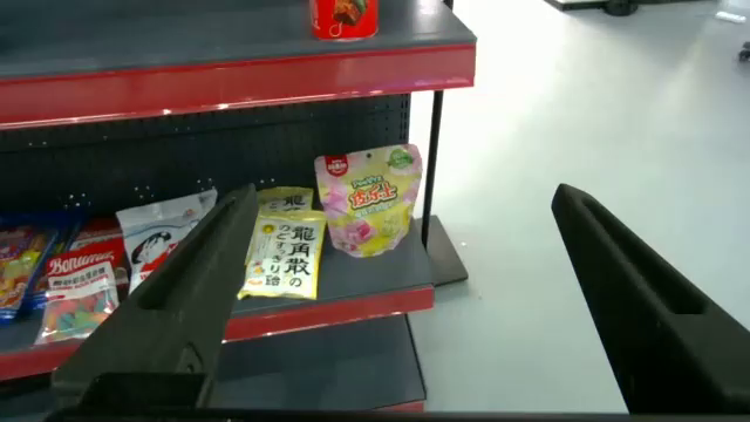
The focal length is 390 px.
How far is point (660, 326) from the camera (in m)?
0.08
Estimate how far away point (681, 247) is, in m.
1.50
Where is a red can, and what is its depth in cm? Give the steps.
Position in the image: (353, 22)
Endpoints: (312, 19), (377, 19)
Size in the image = 377 - 312 = 65 px
Actual size: about 6.1 cm
Depth = focal length * actual size / size in the image = 390 * 6.1 / 65 = 36.6 cm
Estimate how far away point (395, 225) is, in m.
0.71
